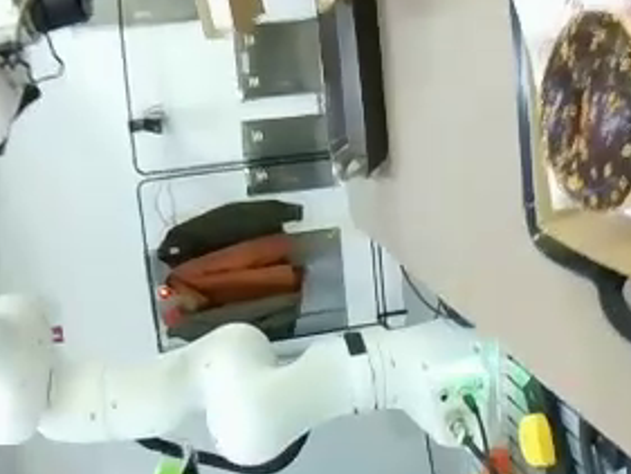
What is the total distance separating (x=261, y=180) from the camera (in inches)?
179.21

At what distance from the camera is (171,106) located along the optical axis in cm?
449.1

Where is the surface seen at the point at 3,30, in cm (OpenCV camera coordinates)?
(-29.0, -18.8, 69.9)

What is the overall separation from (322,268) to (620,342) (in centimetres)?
412.4

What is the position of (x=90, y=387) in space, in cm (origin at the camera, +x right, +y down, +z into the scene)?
(-28.9, 19.0, 100.5)

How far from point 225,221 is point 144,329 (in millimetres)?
794

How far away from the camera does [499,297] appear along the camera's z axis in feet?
2.042

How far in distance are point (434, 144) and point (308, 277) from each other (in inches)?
149.92

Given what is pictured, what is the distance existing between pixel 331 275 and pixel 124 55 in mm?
1703

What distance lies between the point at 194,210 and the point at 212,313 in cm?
59.3

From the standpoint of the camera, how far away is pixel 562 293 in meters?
0.504

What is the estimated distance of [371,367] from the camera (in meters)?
1.093

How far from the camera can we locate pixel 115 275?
456.8 cm

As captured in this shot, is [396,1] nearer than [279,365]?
Yes

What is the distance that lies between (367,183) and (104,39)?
12.173 feet

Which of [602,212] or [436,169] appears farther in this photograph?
[436,169]

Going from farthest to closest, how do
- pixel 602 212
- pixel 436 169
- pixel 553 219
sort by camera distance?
pixel 436 169
pixel 553 219
pixel 602 212

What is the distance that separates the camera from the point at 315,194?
455.3cm

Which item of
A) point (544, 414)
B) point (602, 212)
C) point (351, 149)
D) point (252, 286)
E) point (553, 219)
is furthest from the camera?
point (252, 286)

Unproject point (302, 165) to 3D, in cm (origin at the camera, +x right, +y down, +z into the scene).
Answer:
(-7.9, -40.2, 455.4)

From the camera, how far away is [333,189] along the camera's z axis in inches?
179.70

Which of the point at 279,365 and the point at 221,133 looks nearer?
the point at 279,365

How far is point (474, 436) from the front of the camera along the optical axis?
106.0cm
